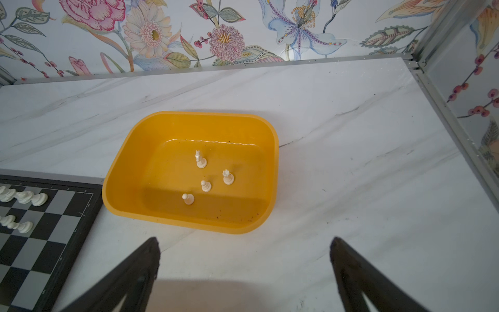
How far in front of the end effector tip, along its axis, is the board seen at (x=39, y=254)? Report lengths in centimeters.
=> 10.0 centimeters or so.
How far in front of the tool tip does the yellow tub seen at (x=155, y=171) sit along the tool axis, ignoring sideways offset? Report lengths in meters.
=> The yellow tub seen at (x=155, y=171): 0.209 meters.
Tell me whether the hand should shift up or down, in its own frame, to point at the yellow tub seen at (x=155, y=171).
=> It's down.
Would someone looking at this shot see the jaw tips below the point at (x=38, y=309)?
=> No.
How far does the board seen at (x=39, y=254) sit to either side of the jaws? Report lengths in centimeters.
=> 29.1 centimeters left or so.
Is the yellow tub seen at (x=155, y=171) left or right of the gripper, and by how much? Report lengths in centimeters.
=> My estimate is 15.9 centimeters left.
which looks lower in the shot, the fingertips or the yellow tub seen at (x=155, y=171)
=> In the shot, the fingertips appear lower than the yellow tub seen at (x=155, y=171).
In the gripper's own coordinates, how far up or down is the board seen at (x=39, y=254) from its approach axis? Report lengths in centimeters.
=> It's 15.4 centimeters down in the gripper's frame.
